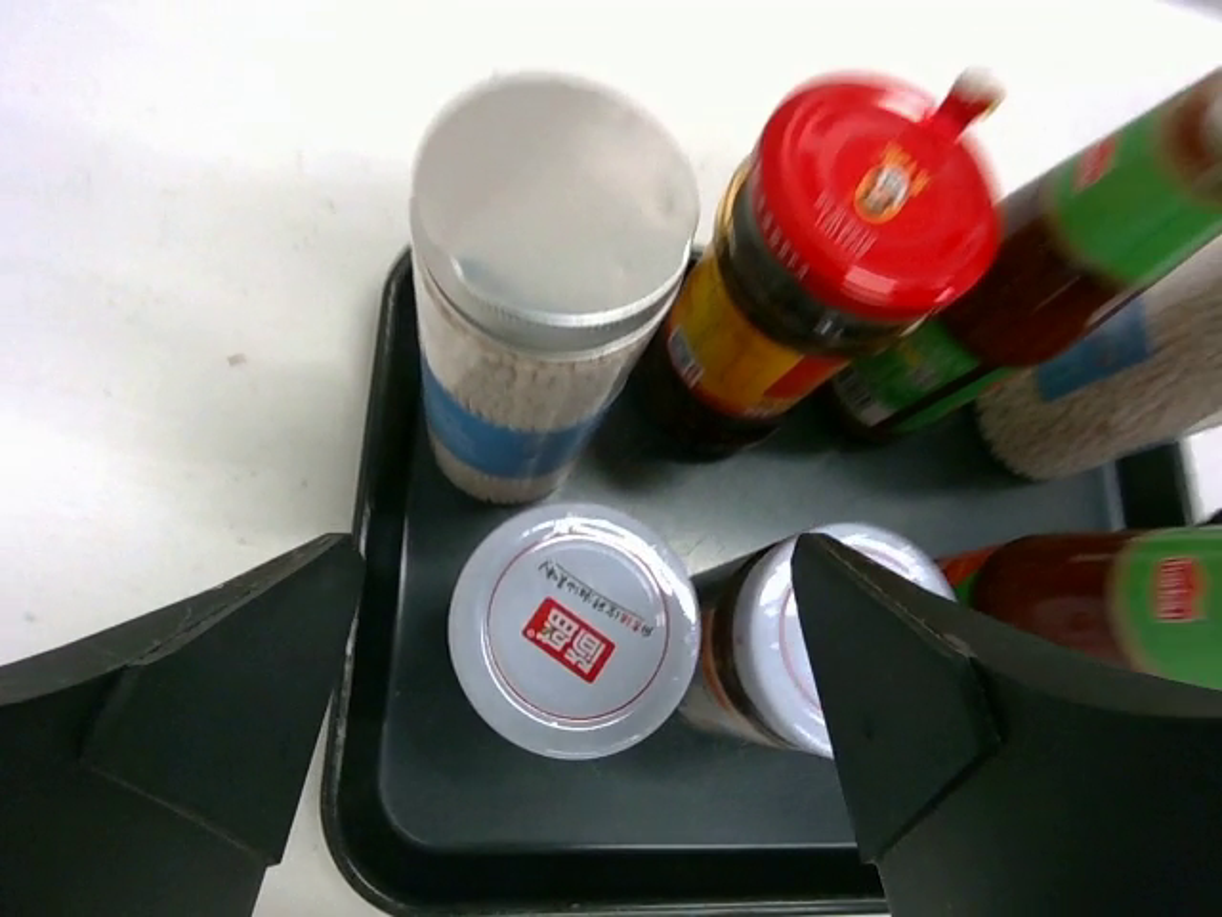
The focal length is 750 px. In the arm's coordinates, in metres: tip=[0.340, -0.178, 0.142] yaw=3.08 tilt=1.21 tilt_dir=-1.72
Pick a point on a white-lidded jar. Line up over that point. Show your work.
White-lidded jar: at (575, 612)
Going straight down, the gripper lands at: (547, 578)
Gap right in the image ≈ 0.006 m
Gap up in the image ≈ -0.008 m
Image right, in the arm's axes = (cos(yaw), sin(yaw)) = (cos(3.08), sin(3.08)) = (-0.998, 0.062)
Image up, in the arm's axes = (-sin(yaw), cos(yaw)) = (-0.062, -0.998)
Move = gap right · image right + gap up · image up = 0.006 · (-0.998, 0.062) + (-0.008) · (-0.062, -0.998) = (-0.005, 0.008) m
New position = tip + move = (0.340, -0.178) + (-0.005, 0.008) = (0.335, -0.170) m
Length of the move = √((-0.005)² + 0.008²) = 0.009 m
Lined up already (within 0.02 m)? 0.009 < 0.02, so yes
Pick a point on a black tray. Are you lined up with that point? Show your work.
Black tray: at (447, 820)
Going straight down, the gripper lands at: (547, 578)
Gap right in the image ≈ -0.016 m
Gap up in the image ≈ -0.065 m
Image right, in the arm's axes = (cos(yaw), sin(yaw)) = (cos(3.08), sin(3.08)) = (-0.998, 0.062)
Image up, in the arm's axes = (-sin(yaw), cos(yaw)) = (-0.062, -0.998)
Move = gap right · image right + gap up · image up = -0.016 · (-0.998, 0.062) + (-0.065) · (-0.062, -0.998) = (0.020, 0.064) m
New position = tip + move = (0.340, -0.178) + (0.020, 0.064) = (0.360, -0.114) m
Length of the move = √(0.020² + 0.064²) = 0.067 m
Lined up (within 0.02 m)? 0.067 ≥ 0.02, so no
